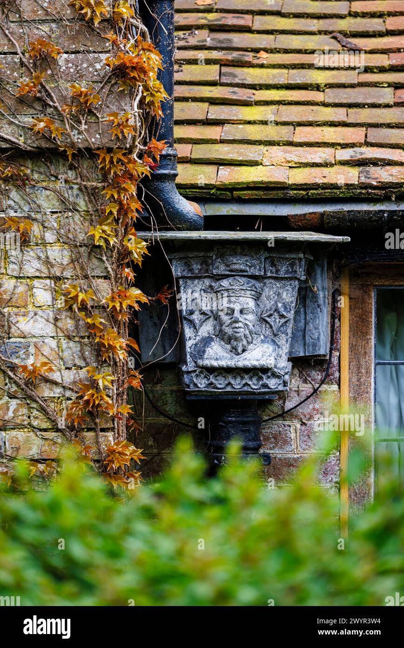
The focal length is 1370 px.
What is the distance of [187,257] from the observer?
6.41 m

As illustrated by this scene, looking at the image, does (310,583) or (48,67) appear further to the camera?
(48,67)

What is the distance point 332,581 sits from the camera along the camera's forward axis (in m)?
2.20

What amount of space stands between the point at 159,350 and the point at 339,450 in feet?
3.72

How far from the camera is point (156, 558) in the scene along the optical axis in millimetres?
2250

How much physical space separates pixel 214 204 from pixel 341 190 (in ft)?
2.20

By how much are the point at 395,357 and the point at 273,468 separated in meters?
0.99

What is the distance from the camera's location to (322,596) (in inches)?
85.4

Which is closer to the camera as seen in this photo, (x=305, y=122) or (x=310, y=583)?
(x=310, y=583)

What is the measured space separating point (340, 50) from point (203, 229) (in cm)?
159

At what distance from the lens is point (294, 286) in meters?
6.47

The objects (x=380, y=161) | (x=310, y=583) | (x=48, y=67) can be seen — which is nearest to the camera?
(x=310, y=583)

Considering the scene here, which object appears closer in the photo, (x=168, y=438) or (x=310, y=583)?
(x=310, y=583)

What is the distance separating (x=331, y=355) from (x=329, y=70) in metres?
1.68

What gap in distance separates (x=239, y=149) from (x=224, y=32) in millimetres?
1264

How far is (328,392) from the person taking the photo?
24.4ft

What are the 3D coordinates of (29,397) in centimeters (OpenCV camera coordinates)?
(-73, 31, 584)

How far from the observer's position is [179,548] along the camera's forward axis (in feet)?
7.34

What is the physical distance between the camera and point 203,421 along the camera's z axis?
7332 millimetres

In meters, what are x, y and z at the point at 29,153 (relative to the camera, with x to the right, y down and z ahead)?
(-0.73, -0.72, 5.79)

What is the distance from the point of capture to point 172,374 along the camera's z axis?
7395 mm

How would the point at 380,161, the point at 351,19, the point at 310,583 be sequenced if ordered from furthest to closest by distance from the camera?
the point at 351,19 → the point at 380,161 → the point at 310,583

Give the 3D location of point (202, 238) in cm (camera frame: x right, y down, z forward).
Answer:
(0, -38, 613)
